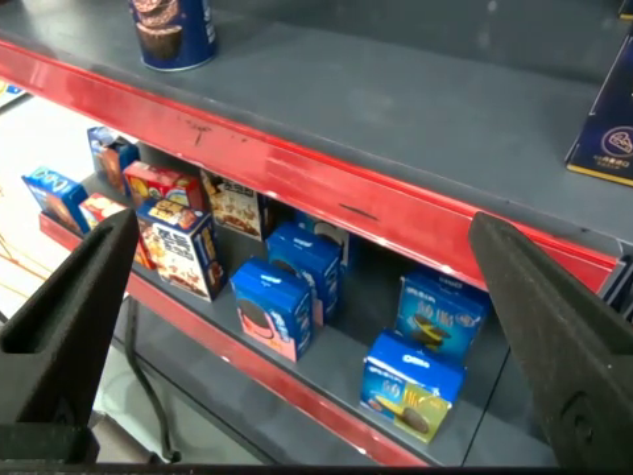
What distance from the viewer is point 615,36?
0.977 ft

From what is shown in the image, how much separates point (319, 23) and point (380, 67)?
3.50 inches

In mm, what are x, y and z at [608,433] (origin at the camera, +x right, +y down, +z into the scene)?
(48, 32, 75)

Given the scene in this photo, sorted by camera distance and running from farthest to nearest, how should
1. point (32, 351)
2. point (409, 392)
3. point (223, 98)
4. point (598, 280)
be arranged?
1. point (409, 392)
2. point (223, 98)
3. point (598, 280)
4. point (32, 351)

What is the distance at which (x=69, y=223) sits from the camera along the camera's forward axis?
2.554 feet

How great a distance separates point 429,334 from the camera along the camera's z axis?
51.1cm

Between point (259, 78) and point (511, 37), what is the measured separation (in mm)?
176

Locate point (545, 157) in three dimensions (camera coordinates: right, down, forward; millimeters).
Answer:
(114, -40, 226)

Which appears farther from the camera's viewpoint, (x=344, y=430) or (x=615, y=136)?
(x=344, y=430)

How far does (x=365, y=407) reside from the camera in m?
0.504

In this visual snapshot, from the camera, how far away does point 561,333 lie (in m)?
0.087

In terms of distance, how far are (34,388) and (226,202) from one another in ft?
2.086

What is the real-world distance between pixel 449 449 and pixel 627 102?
402 mm

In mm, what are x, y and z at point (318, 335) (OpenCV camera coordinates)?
(1, 130, 572)

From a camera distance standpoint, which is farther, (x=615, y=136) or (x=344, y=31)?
(x=344, y=31)

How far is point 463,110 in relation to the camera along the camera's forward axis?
0.257 metres

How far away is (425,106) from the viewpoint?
263mm

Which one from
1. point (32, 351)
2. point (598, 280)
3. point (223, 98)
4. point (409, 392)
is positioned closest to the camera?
point (32, 351)

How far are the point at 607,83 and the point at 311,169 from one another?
14.0cm

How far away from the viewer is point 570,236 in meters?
0.199

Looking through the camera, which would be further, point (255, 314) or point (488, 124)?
point (255, 314)

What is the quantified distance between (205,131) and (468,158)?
170 mm

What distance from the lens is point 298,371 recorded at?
0.542m
